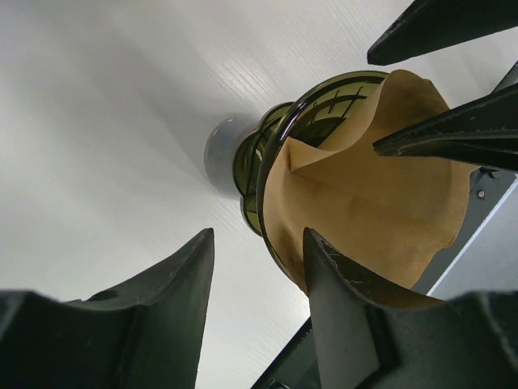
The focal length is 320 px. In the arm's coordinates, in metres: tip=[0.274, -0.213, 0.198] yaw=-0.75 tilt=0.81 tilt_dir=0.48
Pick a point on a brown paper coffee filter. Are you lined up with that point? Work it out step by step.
Brown paper coffee filter: at (389, 211)
Spot straight below the gripper: (257, 232)
Offset right in the image ≈ 0.074 m
Offset up in the image ≈ 0.006 m
Image right, in the arm's axes = (cos(yaw), sin(yaw)) = (cos(-0.75), sin(-0.75)) = (0.732, -0.682)
Image up, in the arm's axes = (-sin(yaw), cos(yaw)) = (0.682, 0.732)
Move = offset right × image right + offset up × image up = 0.074 × (0.732, -0.682) + 0.006 × (0.682, 0.732) = (0.058, -0.046) m
New position = tip + move = (0.274, -0.213) + (0.058, -0.046) = (0.332, -0.259) m
Distance to move = √(0.058² + (-0.046)²) = 0.074 m
Lined up (within 0.02 m)? 0.074 ≥ 0.02, so no
